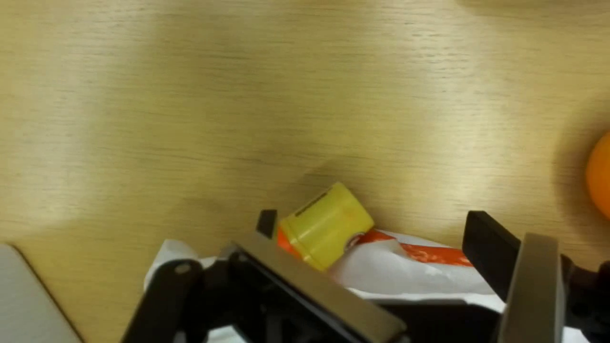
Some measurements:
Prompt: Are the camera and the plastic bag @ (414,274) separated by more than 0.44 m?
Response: No

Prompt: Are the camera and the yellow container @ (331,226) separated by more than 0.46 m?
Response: No

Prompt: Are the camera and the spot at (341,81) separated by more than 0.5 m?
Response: No

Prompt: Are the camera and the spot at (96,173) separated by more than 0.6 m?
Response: No

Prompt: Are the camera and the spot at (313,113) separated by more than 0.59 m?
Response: No

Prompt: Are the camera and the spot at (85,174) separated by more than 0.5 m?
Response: No

